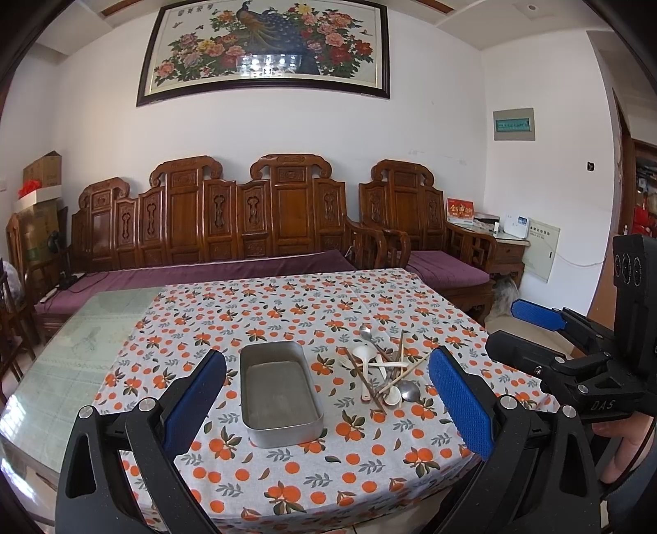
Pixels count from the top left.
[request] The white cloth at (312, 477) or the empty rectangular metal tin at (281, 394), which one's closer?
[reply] white cloth
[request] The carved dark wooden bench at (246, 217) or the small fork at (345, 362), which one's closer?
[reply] small fork
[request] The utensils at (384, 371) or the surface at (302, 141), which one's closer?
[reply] utensils at (384, 371)
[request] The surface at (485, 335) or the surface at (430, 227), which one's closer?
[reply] surface at (485, 335)
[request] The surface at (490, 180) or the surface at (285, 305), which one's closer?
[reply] surface at (285, 305)
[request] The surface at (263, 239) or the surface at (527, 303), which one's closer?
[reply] surface at (527, 303)
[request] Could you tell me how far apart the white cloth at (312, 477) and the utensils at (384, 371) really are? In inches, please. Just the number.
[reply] 10.5
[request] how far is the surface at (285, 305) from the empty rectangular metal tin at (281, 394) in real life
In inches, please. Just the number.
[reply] 13.8
